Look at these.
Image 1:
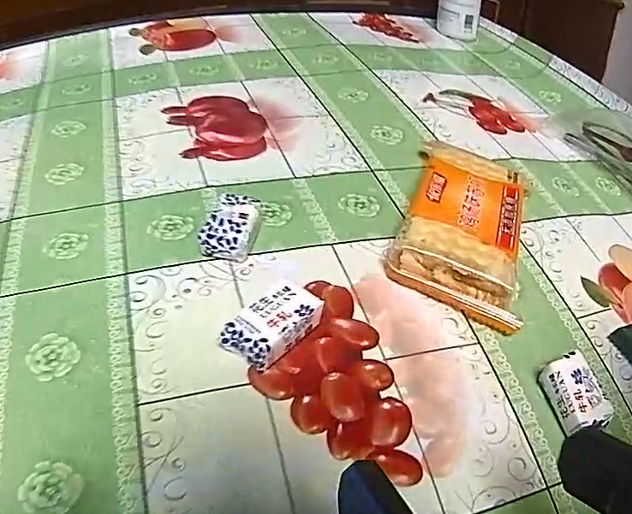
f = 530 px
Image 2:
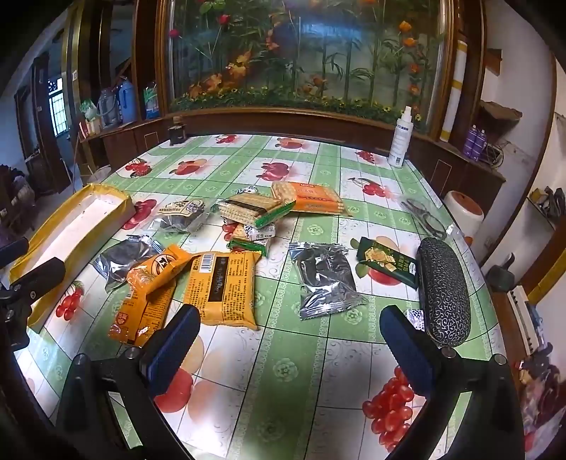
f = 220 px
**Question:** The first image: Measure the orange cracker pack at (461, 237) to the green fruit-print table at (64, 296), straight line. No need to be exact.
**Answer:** 7 in

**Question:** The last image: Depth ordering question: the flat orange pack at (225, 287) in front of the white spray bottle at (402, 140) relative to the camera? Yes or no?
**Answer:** yes

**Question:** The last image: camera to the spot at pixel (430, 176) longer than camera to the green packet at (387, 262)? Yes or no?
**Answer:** yes

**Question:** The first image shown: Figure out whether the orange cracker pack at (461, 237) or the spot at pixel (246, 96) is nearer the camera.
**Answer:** the orange cracker pack at (461, 237)

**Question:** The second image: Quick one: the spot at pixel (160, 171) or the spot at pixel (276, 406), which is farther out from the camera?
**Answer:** the spot at pixel (160, 171)

